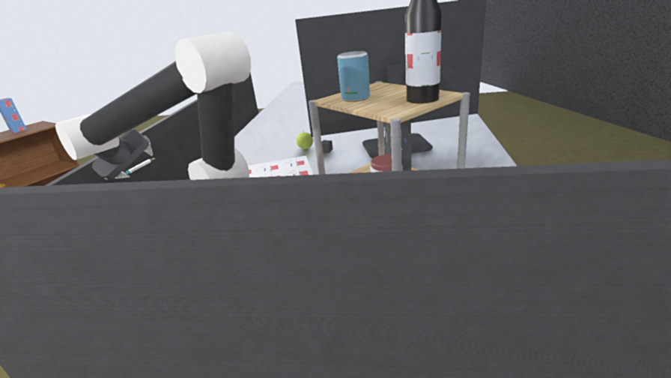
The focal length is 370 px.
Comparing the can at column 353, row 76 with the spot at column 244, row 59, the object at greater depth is the can at column 353, row 76.
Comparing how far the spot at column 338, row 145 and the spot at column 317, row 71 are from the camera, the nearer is the spot at column 317, row 71.
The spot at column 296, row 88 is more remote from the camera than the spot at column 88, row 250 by 187.4 centimetres.
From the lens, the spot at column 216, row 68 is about 58.2 centimetres away.
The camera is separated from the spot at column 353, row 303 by 47.4 centimetres.
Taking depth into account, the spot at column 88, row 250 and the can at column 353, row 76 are 64.9 centimetres apart.
